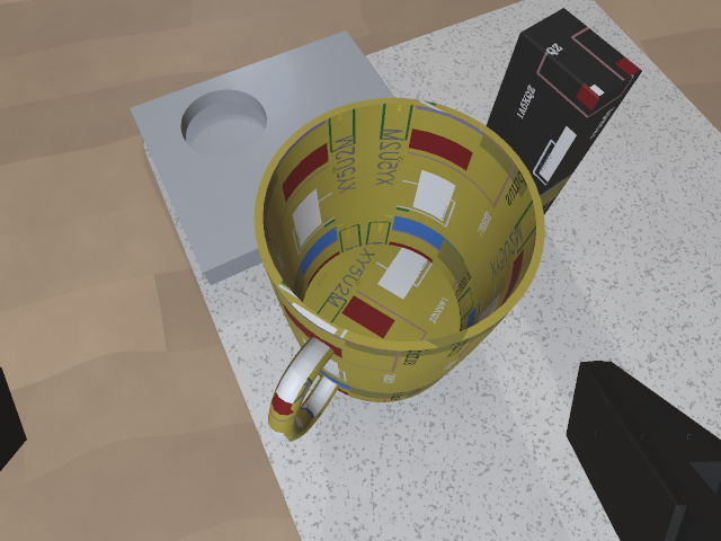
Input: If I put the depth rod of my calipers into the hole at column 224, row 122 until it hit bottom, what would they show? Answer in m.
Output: 0.010
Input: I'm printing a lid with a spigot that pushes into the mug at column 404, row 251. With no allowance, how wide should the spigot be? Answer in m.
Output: 0.093
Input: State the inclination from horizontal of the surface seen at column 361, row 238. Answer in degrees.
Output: 86
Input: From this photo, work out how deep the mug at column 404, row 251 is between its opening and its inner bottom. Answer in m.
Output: 0.107
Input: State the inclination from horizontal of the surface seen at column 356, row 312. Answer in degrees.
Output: 0
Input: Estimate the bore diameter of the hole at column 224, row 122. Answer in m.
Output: 0.051
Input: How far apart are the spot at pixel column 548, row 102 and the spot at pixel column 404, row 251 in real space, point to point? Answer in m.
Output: 0.109
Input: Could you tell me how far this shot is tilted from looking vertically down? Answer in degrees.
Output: 24
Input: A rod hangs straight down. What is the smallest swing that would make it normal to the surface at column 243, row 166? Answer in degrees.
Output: 0
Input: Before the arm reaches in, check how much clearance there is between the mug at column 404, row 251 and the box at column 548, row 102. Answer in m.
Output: 0.041
